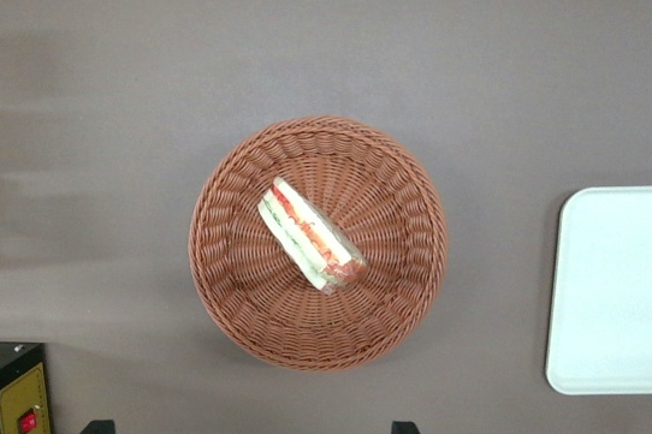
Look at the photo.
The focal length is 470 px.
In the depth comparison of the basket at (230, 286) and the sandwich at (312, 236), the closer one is the sandwich.
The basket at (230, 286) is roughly 11.4 inches across.
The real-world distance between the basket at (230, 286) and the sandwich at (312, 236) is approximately 5.8 inches.
